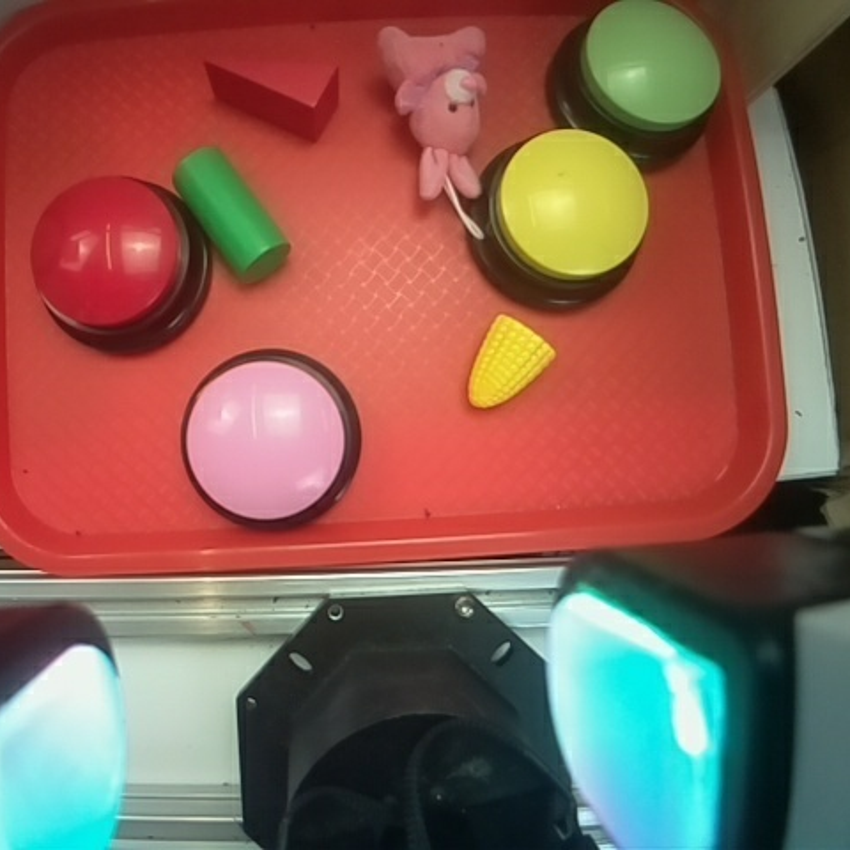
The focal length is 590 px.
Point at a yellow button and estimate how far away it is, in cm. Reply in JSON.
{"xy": [567, 208], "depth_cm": 26.0}
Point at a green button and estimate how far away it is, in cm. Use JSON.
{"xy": [647, 71], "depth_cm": 26.2}
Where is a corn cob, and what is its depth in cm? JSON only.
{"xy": [509, 362], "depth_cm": 27.3}
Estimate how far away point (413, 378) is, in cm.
29.4
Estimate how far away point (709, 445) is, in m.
0.296
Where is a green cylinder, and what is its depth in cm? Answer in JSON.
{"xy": [234, 213], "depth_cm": 26.6}
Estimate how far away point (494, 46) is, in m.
0.300
